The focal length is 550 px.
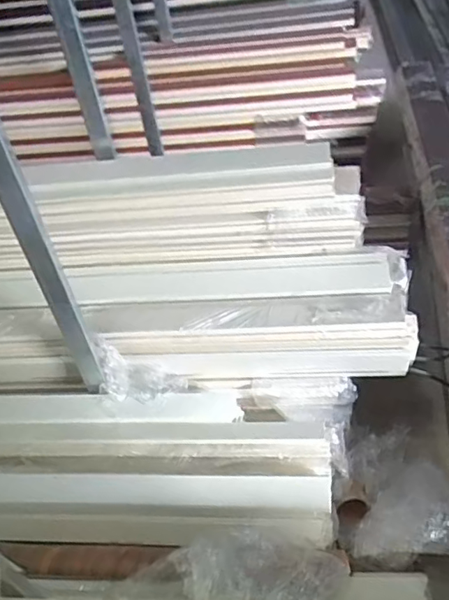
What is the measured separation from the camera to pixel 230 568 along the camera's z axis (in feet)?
3.357

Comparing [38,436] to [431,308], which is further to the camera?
[431,308]

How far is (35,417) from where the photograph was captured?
1.319 metres

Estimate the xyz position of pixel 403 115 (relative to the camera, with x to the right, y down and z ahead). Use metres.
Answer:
(0.719, -0.722, 2.277)

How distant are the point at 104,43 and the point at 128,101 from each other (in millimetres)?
203

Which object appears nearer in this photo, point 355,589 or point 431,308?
point 355,589

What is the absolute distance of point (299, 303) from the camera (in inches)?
50.88

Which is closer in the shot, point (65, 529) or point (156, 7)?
point (65, 529)

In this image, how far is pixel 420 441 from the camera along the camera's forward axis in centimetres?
142.0

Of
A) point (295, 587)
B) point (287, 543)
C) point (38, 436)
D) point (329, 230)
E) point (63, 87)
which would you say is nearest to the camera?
point (295, 587)

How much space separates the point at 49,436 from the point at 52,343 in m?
0.226

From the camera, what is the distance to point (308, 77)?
2115 millimetres

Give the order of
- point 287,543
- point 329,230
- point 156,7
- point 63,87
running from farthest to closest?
1. point 156,7
2. point 63,87
3. point 329,230
4. point 287,543

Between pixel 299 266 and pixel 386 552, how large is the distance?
0.729 m

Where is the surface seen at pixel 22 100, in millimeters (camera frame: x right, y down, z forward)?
(-784, -763, 2316)

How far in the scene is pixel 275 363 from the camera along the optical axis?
4.213 feet

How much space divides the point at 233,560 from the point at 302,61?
1.765m

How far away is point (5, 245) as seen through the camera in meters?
1.558

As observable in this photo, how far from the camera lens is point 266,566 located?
101.0 centimetres

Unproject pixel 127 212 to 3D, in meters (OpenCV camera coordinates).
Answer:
(-0.239, -0.209, 1.423)

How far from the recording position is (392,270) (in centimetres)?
138.1

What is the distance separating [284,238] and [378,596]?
0.864 metres

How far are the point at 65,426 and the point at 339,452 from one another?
0.630 meters
